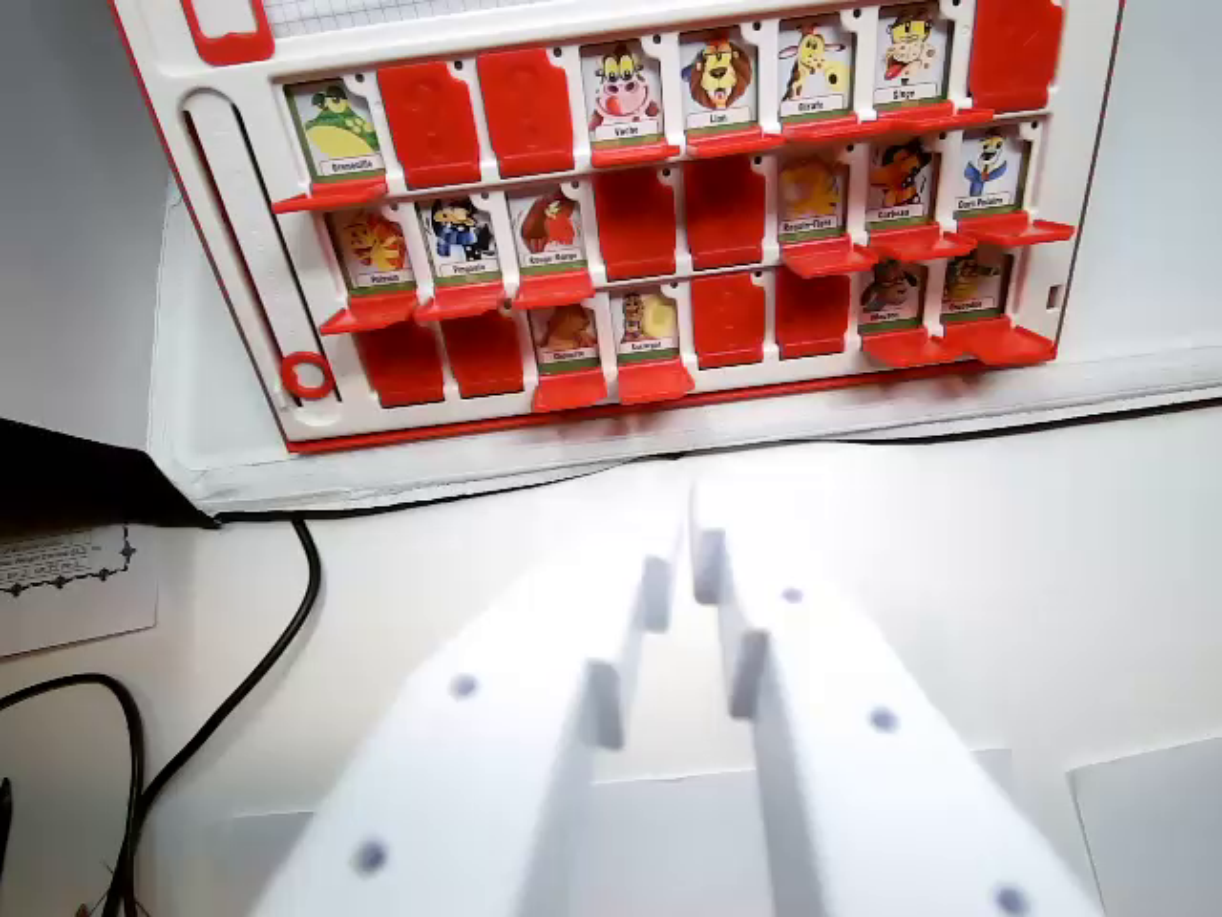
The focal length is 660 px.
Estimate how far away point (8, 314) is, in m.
0.217
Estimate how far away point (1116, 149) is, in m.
0.249
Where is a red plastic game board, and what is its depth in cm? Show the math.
Pixel: (631, 211)
Endpoints: (199, 225), (1074, 225)
Size in pixels = 1074 - 199 = 875 px
Physical size ≈ 29.6 cm
Depth = focal length * physical size / size in pixels = 660 * 29.6 / 875 = 22.3 cm
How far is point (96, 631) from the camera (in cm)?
26.9
